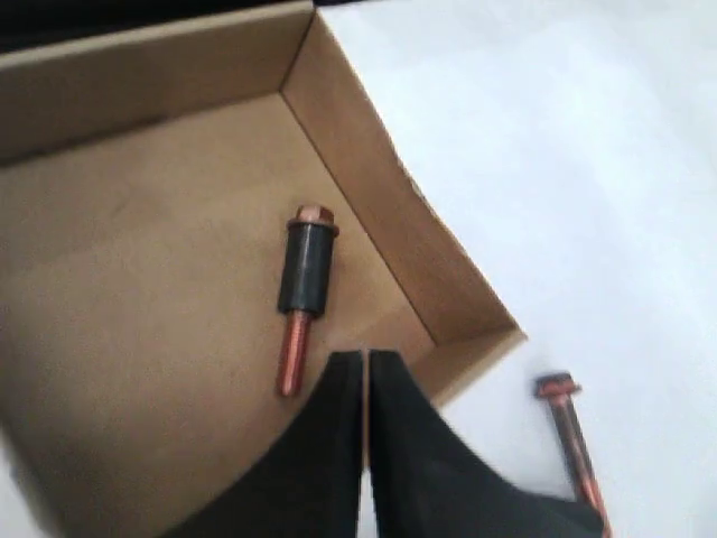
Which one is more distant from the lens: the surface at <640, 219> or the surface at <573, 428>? the surface at <640, 219>
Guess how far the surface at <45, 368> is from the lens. It's roughly 17.8 cm from the lens.
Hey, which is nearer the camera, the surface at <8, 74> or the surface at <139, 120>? Closer: the surface at <8, 74>
